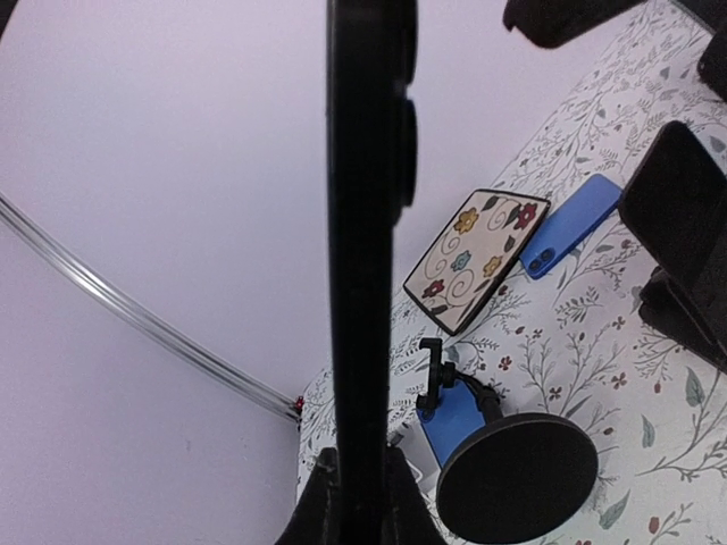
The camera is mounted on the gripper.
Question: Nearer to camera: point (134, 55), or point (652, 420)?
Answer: point (652, 420)

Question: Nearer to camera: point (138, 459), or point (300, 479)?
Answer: point (138, 459)

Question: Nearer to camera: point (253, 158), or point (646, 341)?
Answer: point (646, 341)

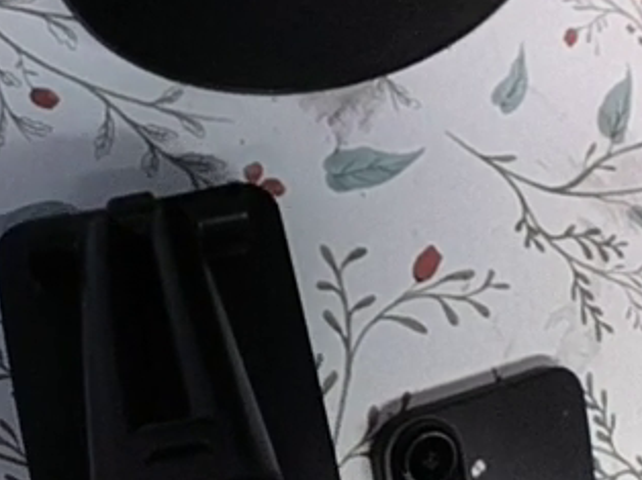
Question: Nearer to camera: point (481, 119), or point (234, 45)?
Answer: point (234, 45)

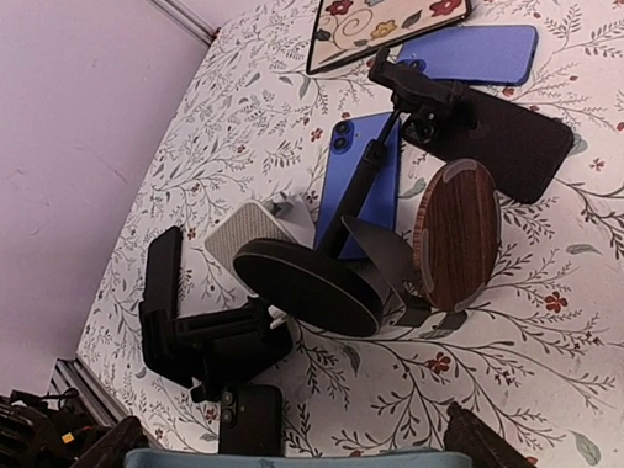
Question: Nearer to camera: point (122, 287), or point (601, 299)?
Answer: point (601, 299)

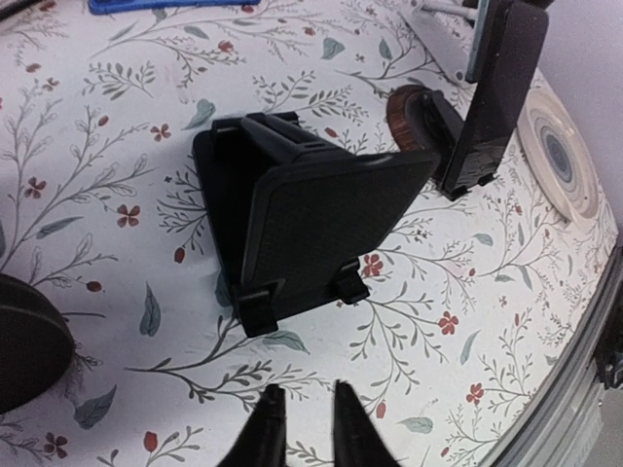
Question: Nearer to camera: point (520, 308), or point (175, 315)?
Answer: point (175, 315)

